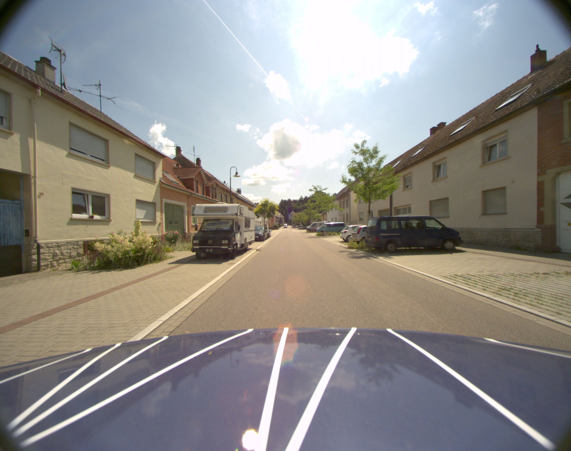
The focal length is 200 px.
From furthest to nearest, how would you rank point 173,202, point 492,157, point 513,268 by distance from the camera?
point 173,202
point 492,157
point 513,268

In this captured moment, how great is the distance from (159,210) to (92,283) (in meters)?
9.33

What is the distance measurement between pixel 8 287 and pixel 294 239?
18346 millimetres

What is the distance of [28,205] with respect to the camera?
7.29 metres

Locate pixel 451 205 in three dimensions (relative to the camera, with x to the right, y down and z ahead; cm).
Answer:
(1208, -160, 1473)

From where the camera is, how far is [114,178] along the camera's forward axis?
10.8 m

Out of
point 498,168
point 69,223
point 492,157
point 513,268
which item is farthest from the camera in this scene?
point 492,157

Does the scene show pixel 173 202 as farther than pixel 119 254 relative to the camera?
Yes

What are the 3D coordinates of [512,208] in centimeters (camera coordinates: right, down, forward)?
(1208, -103, 1071)

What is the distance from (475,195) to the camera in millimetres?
12766

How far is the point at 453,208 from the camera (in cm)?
1452

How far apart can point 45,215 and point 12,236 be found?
1.09 metres

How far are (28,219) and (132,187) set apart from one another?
5.19 meters

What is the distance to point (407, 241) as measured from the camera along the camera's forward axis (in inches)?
410

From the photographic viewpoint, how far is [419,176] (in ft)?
59.6

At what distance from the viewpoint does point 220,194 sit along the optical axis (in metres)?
27.5

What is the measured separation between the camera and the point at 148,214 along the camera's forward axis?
13475mm

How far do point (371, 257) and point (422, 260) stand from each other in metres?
2.09

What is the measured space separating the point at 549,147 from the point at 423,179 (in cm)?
849

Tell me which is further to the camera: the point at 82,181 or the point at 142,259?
the point at 82,181

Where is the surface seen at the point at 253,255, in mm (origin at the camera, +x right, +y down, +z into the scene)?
(-1933, 1622, 11701)

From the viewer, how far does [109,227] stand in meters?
10.5
